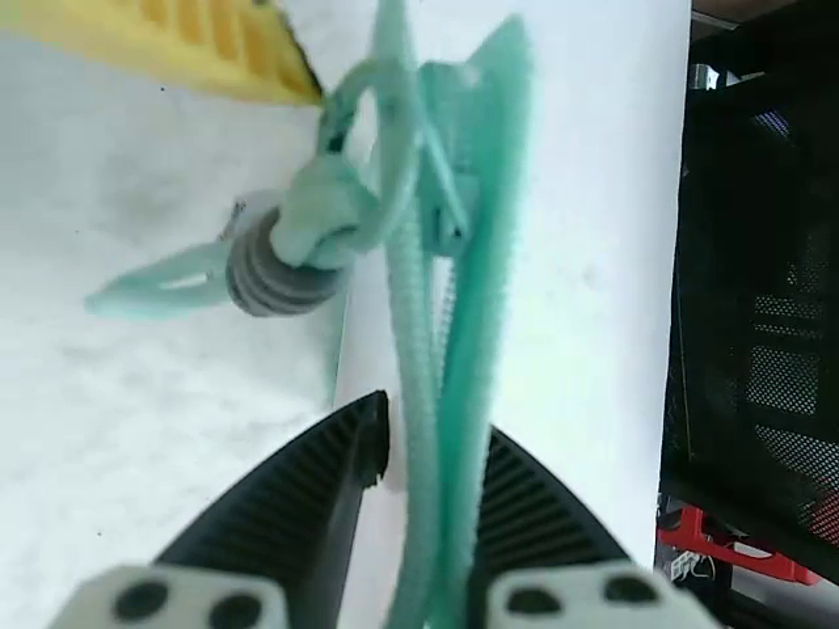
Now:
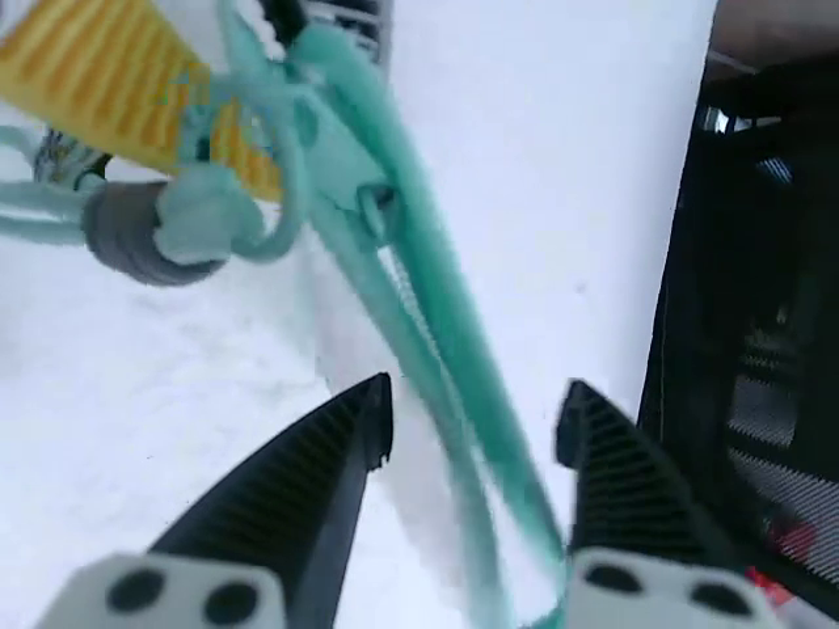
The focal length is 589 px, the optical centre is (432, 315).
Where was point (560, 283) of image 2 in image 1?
[562, 270]
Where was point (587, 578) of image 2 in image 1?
on the gripper
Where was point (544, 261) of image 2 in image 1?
[543, 247]
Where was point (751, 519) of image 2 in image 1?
[781, 496]
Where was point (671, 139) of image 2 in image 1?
[666, 100]
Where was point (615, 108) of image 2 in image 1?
[604, 70]
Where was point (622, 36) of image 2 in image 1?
out of view
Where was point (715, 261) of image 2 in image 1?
[716, 227]
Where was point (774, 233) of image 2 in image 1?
[778, 192]
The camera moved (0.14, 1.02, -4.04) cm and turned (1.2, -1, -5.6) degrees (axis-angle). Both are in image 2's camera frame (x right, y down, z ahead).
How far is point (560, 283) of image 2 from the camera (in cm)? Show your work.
In image 1: (562, 270)
Lens distortion: small
Without the rotation = (562, 270) rotated by (-1.2, 1, 5.6) degrees = (576, 296)
Shift in x = 576 - 560 = 16 px
Pixels from centre = 576 - 432 = 144 px
Depth = (focal length * move right - pixels from centre * move ahead) / shift = (589 * 0.14 - 144 * (-4.04)) / 16 = (82.46 - (-581.76)) / 16 = 664.22 / 16 = 41.5 cm
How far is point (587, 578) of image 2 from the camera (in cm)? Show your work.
In image 1: it moves with the camera, so can't triangulate
Estimated depth: about 7.5 cm
